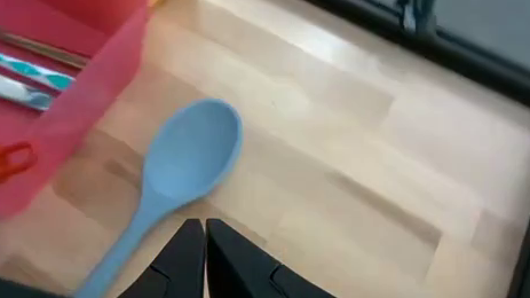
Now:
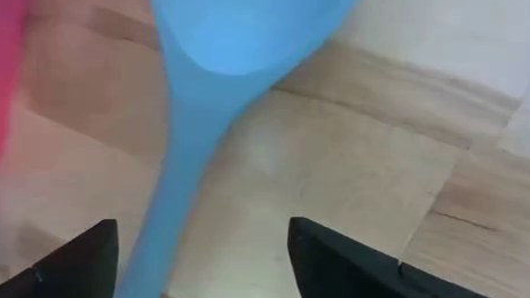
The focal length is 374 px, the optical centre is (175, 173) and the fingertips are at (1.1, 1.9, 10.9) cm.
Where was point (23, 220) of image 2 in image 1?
[17, 248]
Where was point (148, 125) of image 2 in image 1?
[119, 213]
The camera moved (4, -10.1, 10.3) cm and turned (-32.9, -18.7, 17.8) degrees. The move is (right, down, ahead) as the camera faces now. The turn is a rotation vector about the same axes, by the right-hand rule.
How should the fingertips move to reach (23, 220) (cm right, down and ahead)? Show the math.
Match in image 1: (17, 248)
Lens distortion: small
Corrected for the turn = (17, 248) rotated by (32.9, 18.7, -17.8) degrees = (142, 55)
Parallax in y = 55 − 220 = -165 px
Pixels from centre = 55 − 173 = -118 px
Depth = (focal length × move down − pixels from centre × move ahead) ÷ parallax = (374 × (-10.1) − (-118) × 10.3) ÷ (-165) = (-3777.4 − (-1215.4)) ÷ (-165) = -2562 ÷ (-165) = 15.5 cm
Right of the camera = (x − centre x) × depth ÷ focal length = (23 − 175) × 15.5 ÷ 374 = -6.3 cm
Down from the camera = (y − centre y) × depth ÷ focal length = (220 − 173) × 15.5 ÷ 374 = 1.9 cm
Offset = (right, down, depth) − fingertips = (-6.3, 1.9, 15.5) − (1.1, 1.9, 10.9) = (-7.4, 0.0, 4.6) cm
Between the fingers? no
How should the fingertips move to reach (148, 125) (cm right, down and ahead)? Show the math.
Match in image 1: (119, 213)
Lens distortion: small
Corrected for the turn = (119, 213) rotated by (32.9, 18.7, -17.8) degrees = (224, -18)
Parallax in y = -18 − 125 = -143 px
Pixels from centre = -18 − 173 = -191 px
Depth = (focal length × move down − pixels from centre × move ahead) ÷ parallax = (374 × (-10.1) − (-191) × 10.3) ÷ (-143) = (-3777.4 − (-1967.3)) ÷ (-143) = -1810.1 ÷ (-143) = 12.7 cm
Right of the camera = (x − centre x) × depth ÷ focal length = (148 − 175) × 12.7 ÷ 374 = -0.9 cm
Down from the camera = (y − centre y) × depth ÷ focal length = (125 − 173) × 12.7 ÷ 374 = -1.6 cm
Offset = (right, down, depth) − fingertips = (-0.9, -1.6, 12.7) − (1.1, 1.9, 10.9) = (-2.0, -3.5, 1.8) cm
Between the fingers? no
